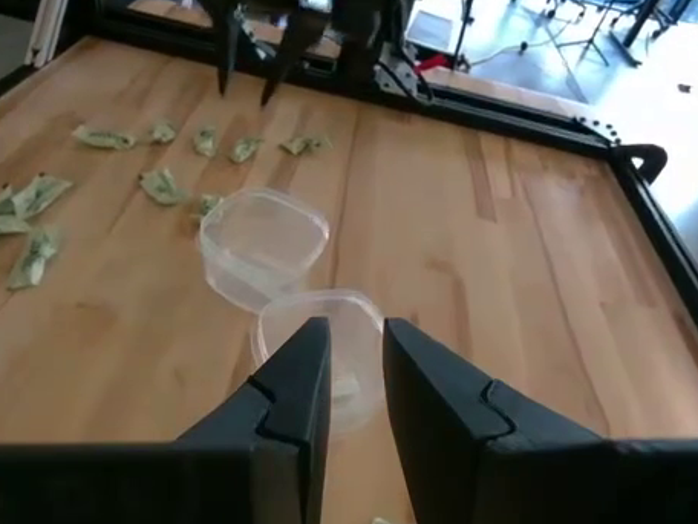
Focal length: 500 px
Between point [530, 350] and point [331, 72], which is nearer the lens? Point [530, 350]
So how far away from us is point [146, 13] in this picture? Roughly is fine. ~67 cm
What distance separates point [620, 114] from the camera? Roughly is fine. ~318 cm
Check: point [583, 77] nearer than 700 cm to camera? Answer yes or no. Yes
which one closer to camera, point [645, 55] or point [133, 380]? Point [133, 380]
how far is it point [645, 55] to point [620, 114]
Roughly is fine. ~118 cm
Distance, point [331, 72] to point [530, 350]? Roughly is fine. ~44 cm
